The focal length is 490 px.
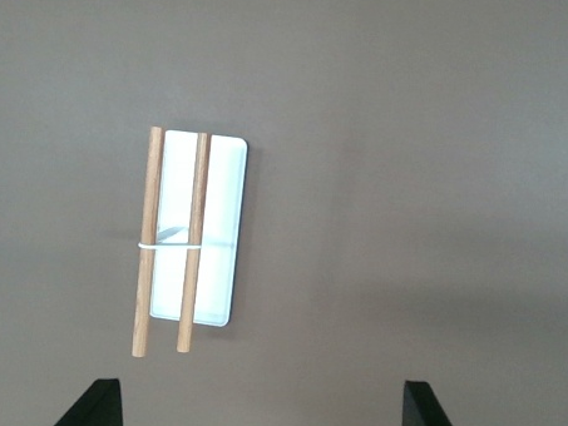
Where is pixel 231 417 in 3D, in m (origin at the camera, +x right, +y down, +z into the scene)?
(-0.070, 0.274, 0.641)

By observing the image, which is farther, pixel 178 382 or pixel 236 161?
pixel 178 382

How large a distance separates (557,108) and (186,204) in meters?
0.460

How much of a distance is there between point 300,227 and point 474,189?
0.219 meters

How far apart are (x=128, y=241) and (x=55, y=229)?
3.86 inches

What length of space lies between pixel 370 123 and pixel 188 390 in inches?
16.50

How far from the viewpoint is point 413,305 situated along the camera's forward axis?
60.9cm

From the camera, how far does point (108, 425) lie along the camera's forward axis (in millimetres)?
142

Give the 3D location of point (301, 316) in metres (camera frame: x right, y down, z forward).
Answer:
(0.023, 0.133, 0.621)

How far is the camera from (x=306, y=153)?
0.603 m

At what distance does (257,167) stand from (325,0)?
215mm

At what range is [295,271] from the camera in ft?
2.022

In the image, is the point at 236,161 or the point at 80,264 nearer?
the point at 236,161

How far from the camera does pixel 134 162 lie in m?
0.620

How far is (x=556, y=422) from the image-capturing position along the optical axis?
0.609m

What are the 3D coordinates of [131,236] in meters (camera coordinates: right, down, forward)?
(-0.197, 0.030, 0.629)

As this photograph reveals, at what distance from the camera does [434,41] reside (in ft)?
1.904

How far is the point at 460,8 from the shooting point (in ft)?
1.885

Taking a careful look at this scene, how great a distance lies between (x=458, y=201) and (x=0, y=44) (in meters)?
0.605

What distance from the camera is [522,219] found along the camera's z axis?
59.0cm
